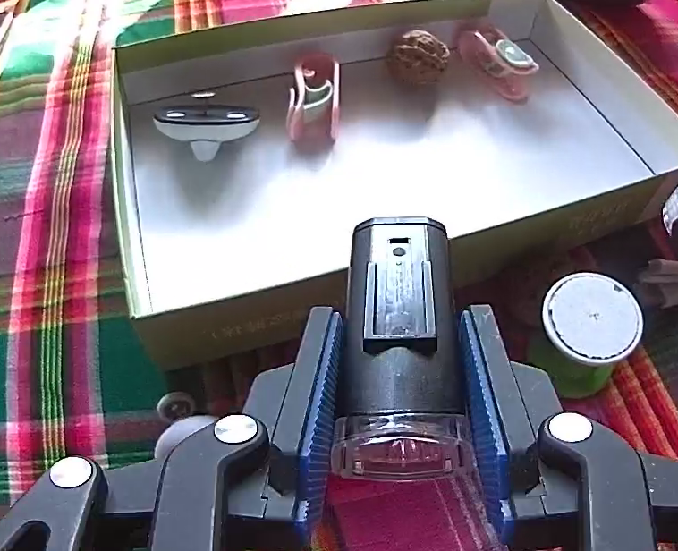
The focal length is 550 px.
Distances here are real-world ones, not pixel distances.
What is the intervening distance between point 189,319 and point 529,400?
0.335 ft

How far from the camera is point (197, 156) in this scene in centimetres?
22.7

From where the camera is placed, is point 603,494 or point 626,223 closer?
point 603,494

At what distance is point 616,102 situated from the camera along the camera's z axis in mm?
248

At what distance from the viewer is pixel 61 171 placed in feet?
0.746

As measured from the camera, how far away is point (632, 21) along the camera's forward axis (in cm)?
33.2

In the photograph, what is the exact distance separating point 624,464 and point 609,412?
0.122 meters

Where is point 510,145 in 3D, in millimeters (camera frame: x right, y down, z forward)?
(81, -60, 246)

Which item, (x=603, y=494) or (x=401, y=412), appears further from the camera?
(x=401, y=412)

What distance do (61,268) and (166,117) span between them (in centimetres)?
7.6

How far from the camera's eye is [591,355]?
154 mm

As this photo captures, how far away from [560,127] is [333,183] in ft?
0.403

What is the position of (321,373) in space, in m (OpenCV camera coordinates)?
(-0.003, 0.018, 0.099)

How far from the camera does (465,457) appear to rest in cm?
10.6

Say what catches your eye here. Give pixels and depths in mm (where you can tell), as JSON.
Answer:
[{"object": "shallow green-sided box", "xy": [615, 130], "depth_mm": 256}, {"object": "clear cap", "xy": [403, 451]}, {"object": "grey-white gadget", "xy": [206, 122], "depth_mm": 211}, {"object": "pink clip", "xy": [313, 100], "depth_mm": 240}, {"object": "walnut", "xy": [419, 55], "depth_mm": 245}, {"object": "grey ball", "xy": [177, 429]}]

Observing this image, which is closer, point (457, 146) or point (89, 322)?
point (89, 322)

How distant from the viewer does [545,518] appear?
0.066 m

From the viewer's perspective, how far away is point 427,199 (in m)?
0.226
